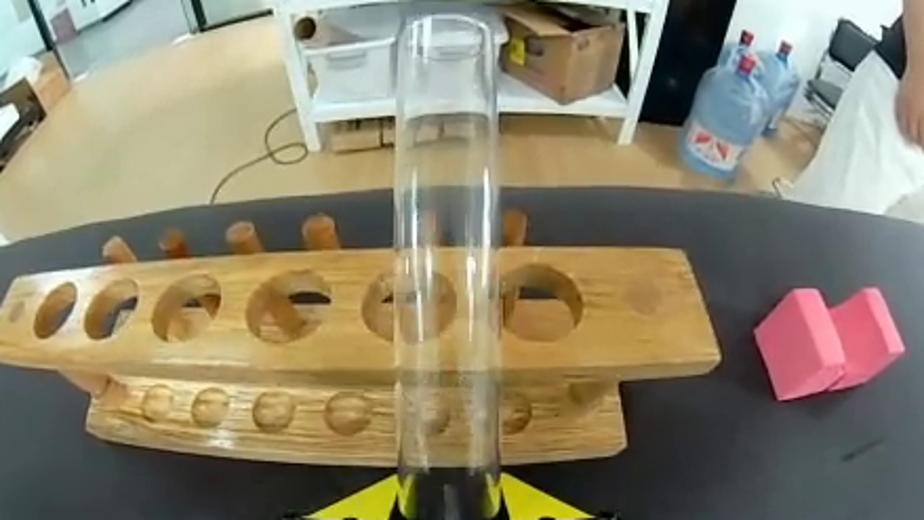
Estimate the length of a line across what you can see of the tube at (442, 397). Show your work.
Actual size ≈ 2.1 cm
Endpoints: (396, 397), (497, 397)
Size in the image = 497 - 396 = 101 px
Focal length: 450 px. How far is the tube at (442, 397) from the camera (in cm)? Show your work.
Distance from the camera = focal length · actual size / size in the image = 450 · 2.1 / 101 = 9.4 cm
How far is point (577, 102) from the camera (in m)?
1.362
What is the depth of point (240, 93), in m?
1.746
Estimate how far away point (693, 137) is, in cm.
137.1
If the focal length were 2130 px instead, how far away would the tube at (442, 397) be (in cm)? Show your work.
Distance from the camera = focal length · actual size / size in the image = 2130 · 2.1 / 101 = 44.3 cm
